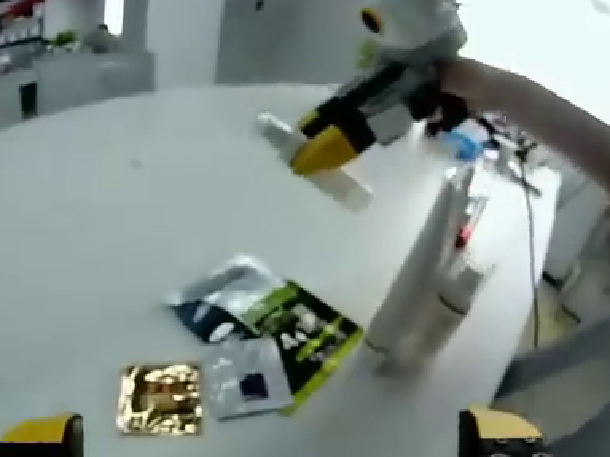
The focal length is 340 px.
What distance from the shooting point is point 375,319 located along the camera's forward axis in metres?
0.255

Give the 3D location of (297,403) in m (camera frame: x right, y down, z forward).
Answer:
(-0.003, 0.132, 0.233)

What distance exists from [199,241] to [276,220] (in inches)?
4.24

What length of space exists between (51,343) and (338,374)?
25.2 cm

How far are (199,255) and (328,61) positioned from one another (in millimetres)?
2671

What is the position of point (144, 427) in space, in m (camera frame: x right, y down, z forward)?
(-0.110, 0.138, 0.187)

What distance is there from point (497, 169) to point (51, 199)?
46.20 inches

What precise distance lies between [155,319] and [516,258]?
0.561 m

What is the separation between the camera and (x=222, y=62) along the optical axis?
10.149 ft

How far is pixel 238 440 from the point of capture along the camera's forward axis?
19.9cm

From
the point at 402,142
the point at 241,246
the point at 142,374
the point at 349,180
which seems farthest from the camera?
the point at 402,142

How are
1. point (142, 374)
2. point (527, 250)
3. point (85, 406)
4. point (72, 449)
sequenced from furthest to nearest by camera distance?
point (527, 250) → point (142, 374) → point (85, 406) → point (72, 449)

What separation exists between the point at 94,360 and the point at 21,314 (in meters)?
0.104

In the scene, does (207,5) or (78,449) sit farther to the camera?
(207,5)

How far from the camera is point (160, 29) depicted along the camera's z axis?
2107 millimetres

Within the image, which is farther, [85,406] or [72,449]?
[85,406]

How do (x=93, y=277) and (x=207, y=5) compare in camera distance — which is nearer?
(x=93, y=277)

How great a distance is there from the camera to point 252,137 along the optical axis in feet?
2.304

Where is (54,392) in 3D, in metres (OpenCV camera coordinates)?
(-0.191, 0.122, 0.184)

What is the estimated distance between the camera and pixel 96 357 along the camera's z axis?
0.222 meters

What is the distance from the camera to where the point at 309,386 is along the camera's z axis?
0.248 metres

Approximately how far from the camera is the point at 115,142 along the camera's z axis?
592mm

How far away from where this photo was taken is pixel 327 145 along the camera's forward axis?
246 millimetres
